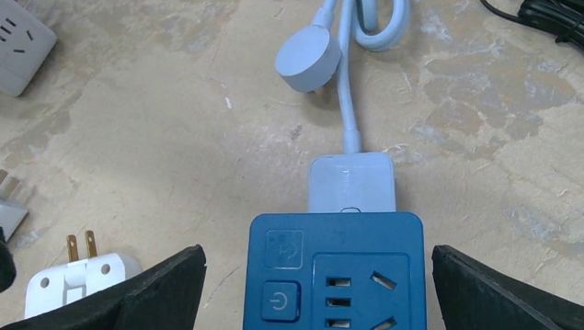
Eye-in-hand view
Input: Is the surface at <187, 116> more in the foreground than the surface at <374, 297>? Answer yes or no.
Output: No
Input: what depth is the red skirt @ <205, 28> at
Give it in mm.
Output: I don't see any red skirt in this image.
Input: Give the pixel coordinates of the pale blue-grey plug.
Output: <352, 184>
